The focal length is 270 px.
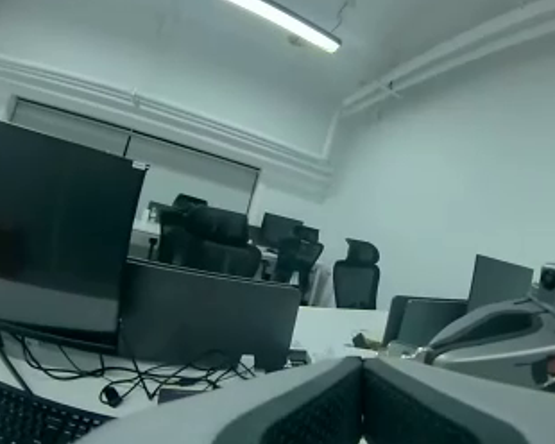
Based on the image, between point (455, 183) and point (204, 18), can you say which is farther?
point (204, 18)

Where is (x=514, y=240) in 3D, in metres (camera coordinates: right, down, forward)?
(1.517, 0.123, 1.302)

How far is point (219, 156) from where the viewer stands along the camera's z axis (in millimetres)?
3875

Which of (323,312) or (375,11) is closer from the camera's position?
(323,312)

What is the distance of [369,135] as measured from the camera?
326.1 centimetres

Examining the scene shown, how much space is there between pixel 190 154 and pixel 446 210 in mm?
3295

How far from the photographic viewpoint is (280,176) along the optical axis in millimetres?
3995

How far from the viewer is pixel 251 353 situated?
27.55 inches

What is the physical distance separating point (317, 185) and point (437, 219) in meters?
2.30

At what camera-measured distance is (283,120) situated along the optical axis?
136.83 inches

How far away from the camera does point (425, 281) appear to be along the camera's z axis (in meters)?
1.98

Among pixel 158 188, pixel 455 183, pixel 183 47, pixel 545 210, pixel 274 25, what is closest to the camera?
pixel 545 210

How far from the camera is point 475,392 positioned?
0.06 m

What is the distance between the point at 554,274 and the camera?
5.20 inches

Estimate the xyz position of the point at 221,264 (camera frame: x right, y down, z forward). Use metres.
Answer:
(-0.306, 0.224, 1.491)

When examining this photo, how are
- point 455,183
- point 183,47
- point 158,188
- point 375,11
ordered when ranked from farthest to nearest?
point 158,188
point 183,47
point 375,11
point 455,183

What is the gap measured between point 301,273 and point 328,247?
75.0 centimetres

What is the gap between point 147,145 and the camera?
3659 mm

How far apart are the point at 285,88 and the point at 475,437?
386.6cm

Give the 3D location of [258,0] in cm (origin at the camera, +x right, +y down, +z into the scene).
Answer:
(-27.0, -184.7, 198.0)

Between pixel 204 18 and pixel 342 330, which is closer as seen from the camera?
pixel 342 330

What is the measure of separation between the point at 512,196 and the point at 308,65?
3003 mm

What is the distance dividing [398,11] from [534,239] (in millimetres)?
2437
